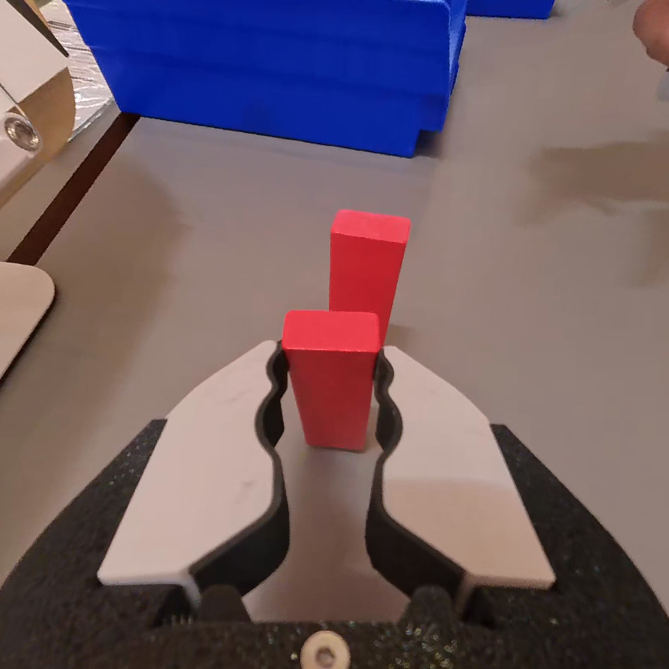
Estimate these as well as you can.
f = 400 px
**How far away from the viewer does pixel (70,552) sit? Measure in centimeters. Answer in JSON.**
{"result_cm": 6}

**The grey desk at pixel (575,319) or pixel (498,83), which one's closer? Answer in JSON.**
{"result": "grey desk at pixel (575,319)"}

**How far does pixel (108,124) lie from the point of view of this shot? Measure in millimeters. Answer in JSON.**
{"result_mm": 377}

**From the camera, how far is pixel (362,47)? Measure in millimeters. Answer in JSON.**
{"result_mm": 297}

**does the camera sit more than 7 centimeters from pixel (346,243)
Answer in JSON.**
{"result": true}

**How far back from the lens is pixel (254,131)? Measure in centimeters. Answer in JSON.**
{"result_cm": 37}

